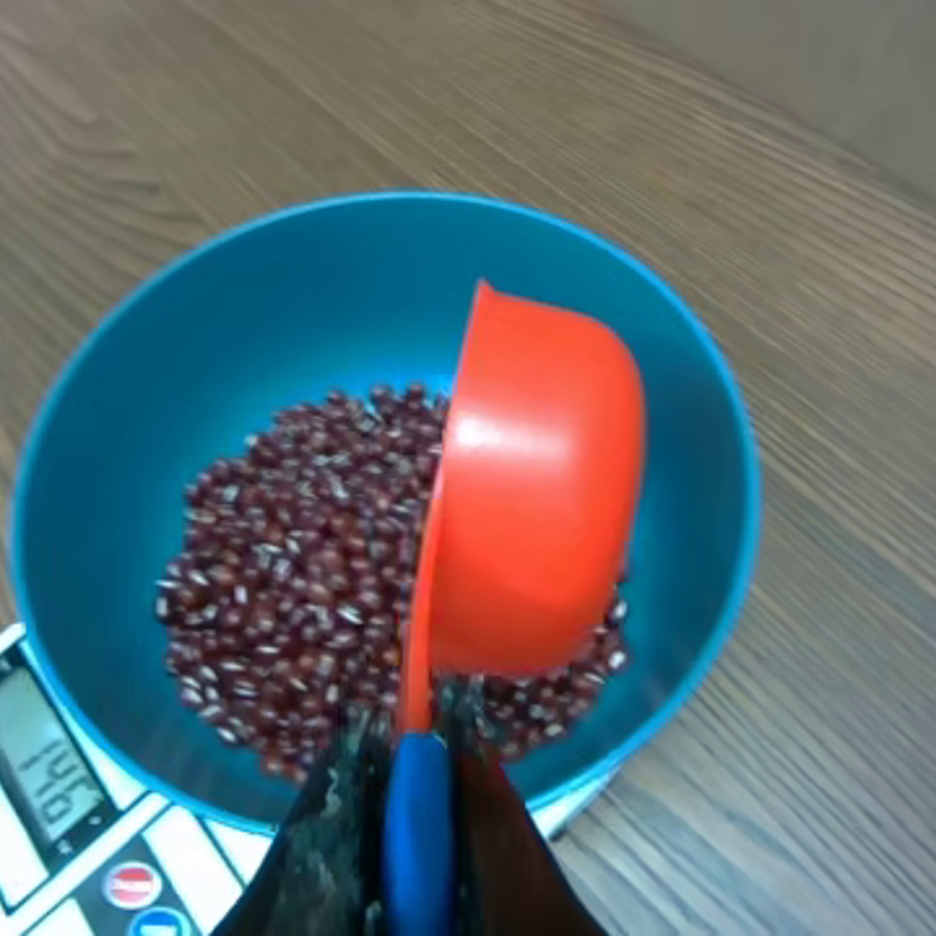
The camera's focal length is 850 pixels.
Where do I need to move, side to side and up and down, to be pointing at the blue bowl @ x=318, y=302, in cm? Roughly is fine. -> left: 4 centimeters, up: 1 centimeter
What planar move lines the claw up with the scale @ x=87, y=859, no forward motion, in cm? Roughly is fine. -> left: 10 centimeters, down: 12 centimeters
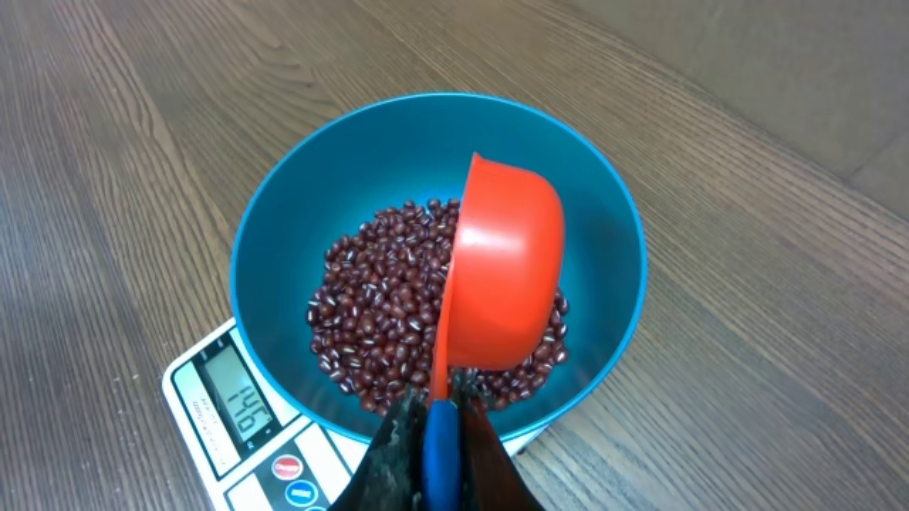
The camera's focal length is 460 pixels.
Where do I need to move, side to side and up and down, to be pointing at the blue bowl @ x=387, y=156, in cm? Roughly is fine. -> left: 4 centimeters, up: 1 centimeter
What planar move lines the claw up with the scale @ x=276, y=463, no forward motion, in cm? Roughly is fine. -> left: 9 centimeters, down: 12 centimeters
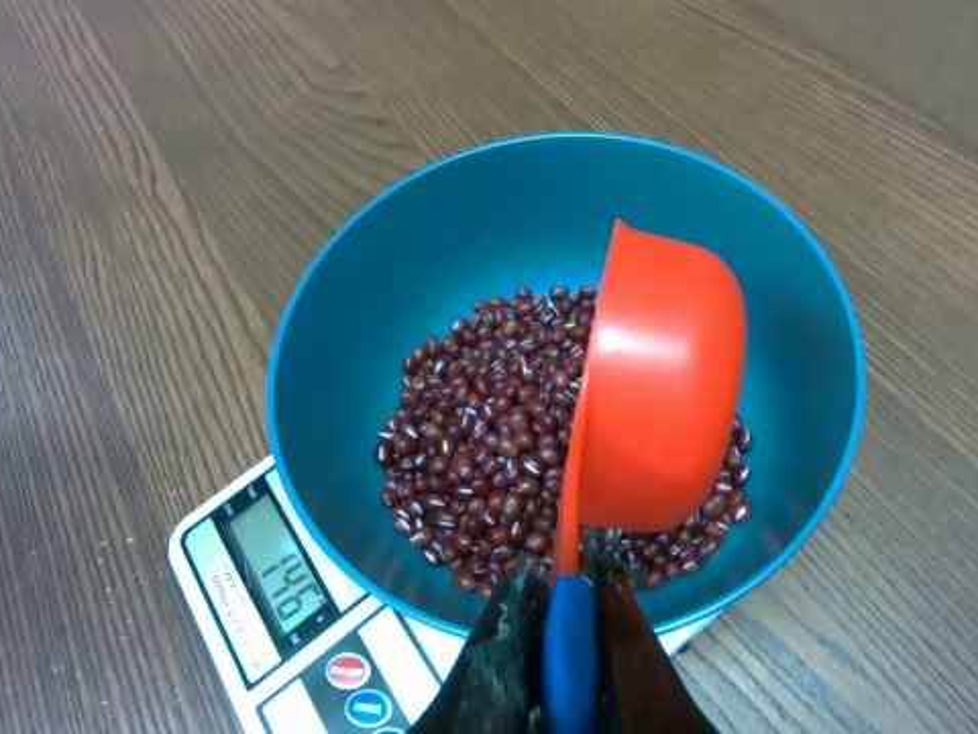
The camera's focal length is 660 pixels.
Where do I need to move, side to side and up and down, to be pointing at the blue bowl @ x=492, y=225, in cm? Roughly is fine. -> left: 4 centimeters, up: 1 centimeter
What planar move lines the claw up with the scale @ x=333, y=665, no forward motion, in cm? Roughly is fine. -> left: 9 centimeters, down: 12 centimeters
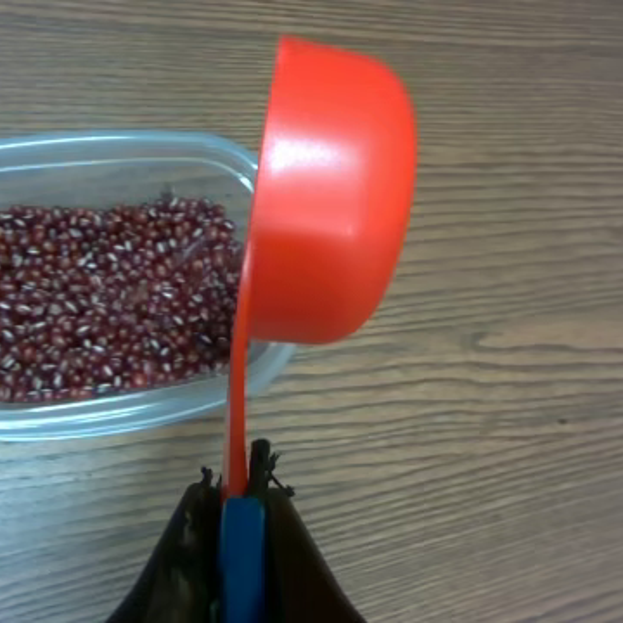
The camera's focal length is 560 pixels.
Where do I need to move, side to side and up and down, to be pointing at the orange scoop, in cm? Roughly is fine. -> right: 2 centimeters, up: 5 centimeters
